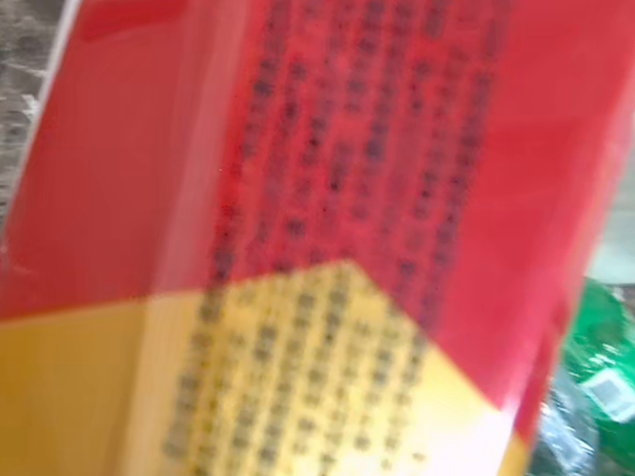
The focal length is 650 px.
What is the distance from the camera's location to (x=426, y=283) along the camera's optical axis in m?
0.050

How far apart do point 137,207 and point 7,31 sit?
247 mm

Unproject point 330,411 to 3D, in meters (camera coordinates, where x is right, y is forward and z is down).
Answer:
(0.000, 0.049, 0.011)

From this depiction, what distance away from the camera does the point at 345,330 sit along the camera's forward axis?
0.160ft

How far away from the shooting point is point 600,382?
1.292 feet

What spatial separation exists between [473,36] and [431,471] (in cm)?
2.9

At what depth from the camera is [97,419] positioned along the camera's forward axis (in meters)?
0.049

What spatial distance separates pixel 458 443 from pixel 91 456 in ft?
0.086

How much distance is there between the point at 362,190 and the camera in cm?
4.8

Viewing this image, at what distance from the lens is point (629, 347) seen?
39.5 cm

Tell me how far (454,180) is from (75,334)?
0.031 metres

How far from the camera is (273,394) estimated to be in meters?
0.048

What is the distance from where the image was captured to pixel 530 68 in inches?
1.98

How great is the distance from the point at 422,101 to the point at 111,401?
0.100 feet

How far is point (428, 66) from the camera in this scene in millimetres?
48

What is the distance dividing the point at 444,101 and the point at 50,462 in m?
0.039

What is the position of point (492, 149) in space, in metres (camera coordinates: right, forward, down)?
(0.012, 0.050, -0.006)

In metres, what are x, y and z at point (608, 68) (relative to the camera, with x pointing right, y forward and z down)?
(0.020, 0.052, -0.012)
